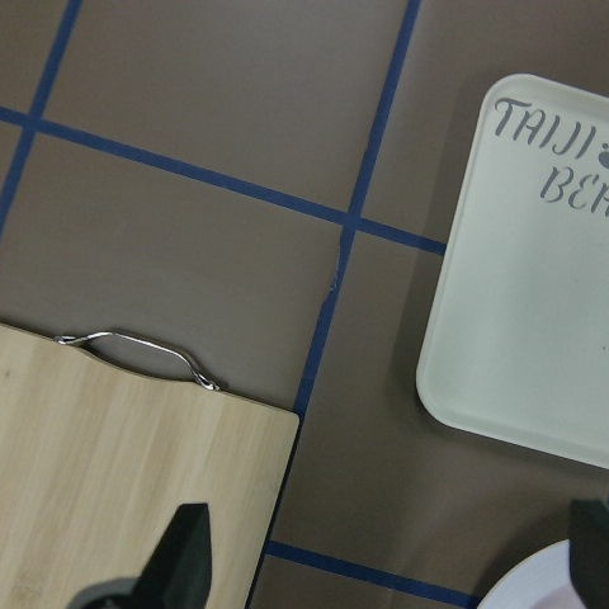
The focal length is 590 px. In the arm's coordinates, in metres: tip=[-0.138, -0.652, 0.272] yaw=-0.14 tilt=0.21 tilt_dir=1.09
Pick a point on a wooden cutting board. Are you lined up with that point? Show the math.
Wooden cutting board: pixel (65, 456)
Spot straight below the gripper: (331, 418)
Error right in the picture ≈ -0.183 m
Error up in the picture ≈ -0.023 m
Picture right, in the arm's axes = (cos(yaw), sin(yaw)) = (cos(-0.14), sin(-0.14)) = (0.990, -0.140)
Picture up, in the arm's axes = (-sin(yaw), cos(yaw)) = (0.140, 0.990)
Move = error right × picture right + error up × picture up = -0.183 × (0.990, -0.140) + (-0.023) × (0.140, 0.990) = (-0.184, 0.003) m
Goal = tip + move = (-0.138, -0.652) + (-0.184, 0.003) = (-0.322, -0.649) m
Distance to move = √((-0.184)² + 0.003²) = 0.184 m
Lined up (within 0.02 m)? 0.184 ≥ 0.02, so no
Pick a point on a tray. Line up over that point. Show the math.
Tray: pixel (584, 333)
Spot straight below the gripper: (331, 418)
Error right in the picture ≈ 0.189 m
Error up in the picture ≈ 0.060 m
Picture right, in the arm's axes = (cos(yaw), sin(yaw)) = (cos(-0.14), sin(-0.14)) = (0.990, -0.140)
Picture up, in the arm's axes = (-sin(yaw), cos(yaw)) = (0.140, 0.990)
Move = error right × picture right + error up × picture up = 0.189 × (0.990, -0.140) + 0.060 × (0.140, 0.990) = (0.196, 0.033) m
Goal = tip + move = (-0.138, -0.652) + (0.196, 0.033) = (0.058, -0.619) m
Distance to move = √(0.196² + 0.033²) = 0.199 m
Lined up to begin with (within 0.02 m)? 0.199 ≥ 0.02, so no
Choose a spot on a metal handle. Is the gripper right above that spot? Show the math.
Metal handle: pixel (74, 341)
Spot straight below the gripper: (331, 418)
Error right in the picture ≈ -0.182 m
Error up in the picture ≈ 0.056 m
Picture right, in the arm's axes = (cos(yaw), sin(yaw)) = (cos(-0.14), sin(-0.14)) = (0.990, -0.140)
Picture up, in the arm's axes = (-sin(yaw), cos(yaw)) = (0.140, 0.990)
Move = error right × picture right + error up × picture up = -0.182 × (0.990, -0.140) + 0.056 × (0.140, 0.990) = (-0.172, 0.081) m
Goal = tip + move = (-0.138, -0.652) + (-0.172, 0.081) = (-0.310, -0.571) m
Distance to move = √((-0.172)² + 0.081²) = 0.190 m
Lined up (within 0.02 m)? 0.190 ≥ 0.02, so no
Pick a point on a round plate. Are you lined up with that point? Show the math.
Round plate: pixel (539, 584)
Spot straight below the gripper: (331, 418)
Error right in the picture ≈ 0.140 m
Error up in the picture ≈ -0.111 m
Picture right, in the arm's axes = (cos(yaw), sin(yaw)) = (cos(-0.14), sin(-0.14)) = (0.990, -0.140)
Picture up, in the arm's axes = (-sin(yaw), cos(yaw)) = (0.140, 0.990)
Move = error right × picture right + error up × picture up = 0.140 × (0.990, -0.140) + (-0.111) × (0.140, 0.990) = (0.123, -0.129) m
Goal = tip + move = (-0.138, -0.652) + (0.123, -0.129) = (-0.015, -0.781) m
Distance to move = √(0.123² + (-0.129)²) = 0.178 m
Lined up (within 0.02 m)? 0.178 ≥ 0.02, so no
